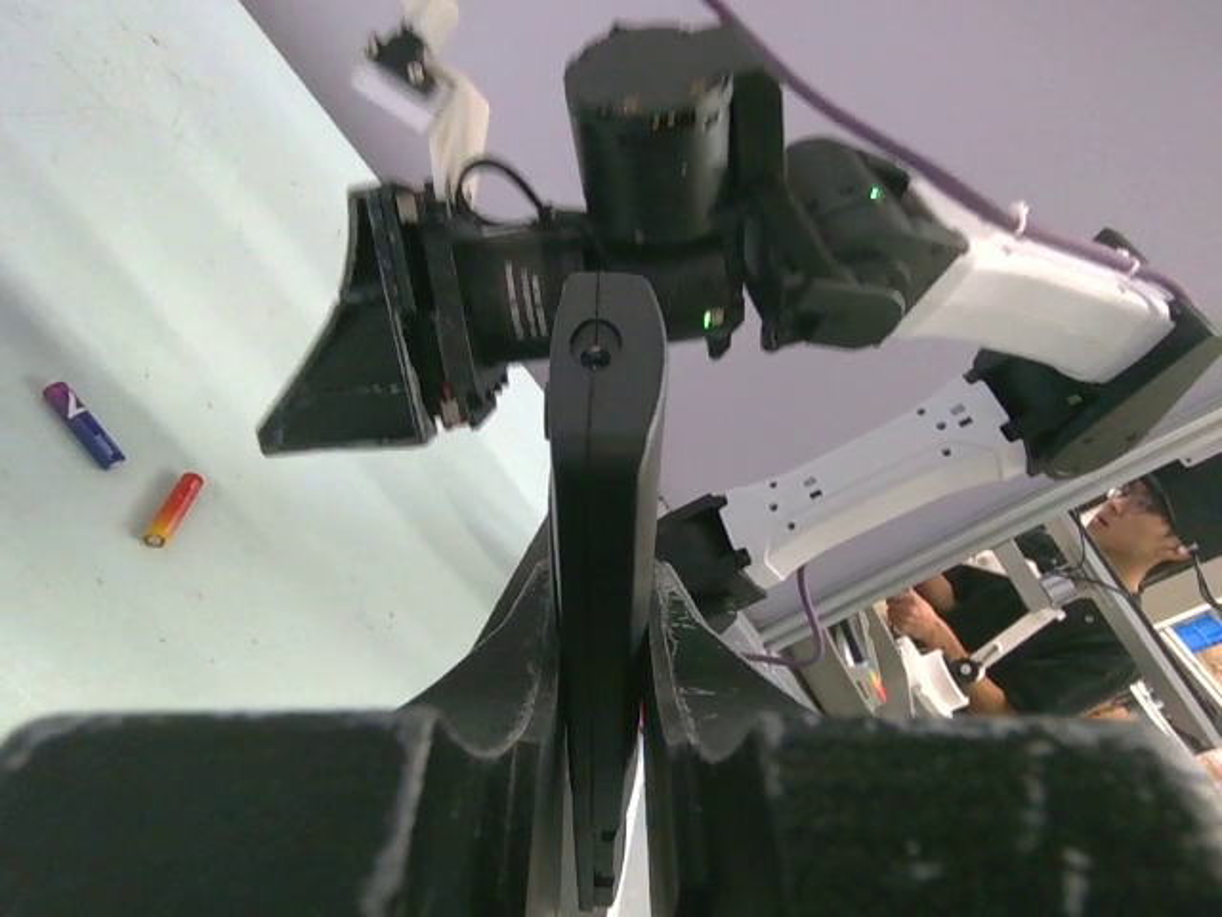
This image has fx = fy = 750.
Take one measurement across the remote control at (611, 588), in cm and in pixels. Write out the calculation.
True span ≈ 1.3 cm
Edge pixels: (553, 585), (651, 591)
Apparent span = sqrt((651 - 553)^2 + (591 - 585)^2) = 98 px
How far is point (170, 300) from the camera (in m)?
0.419
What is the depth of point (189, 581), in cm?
33.9
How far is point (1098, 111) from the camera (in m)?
0.641
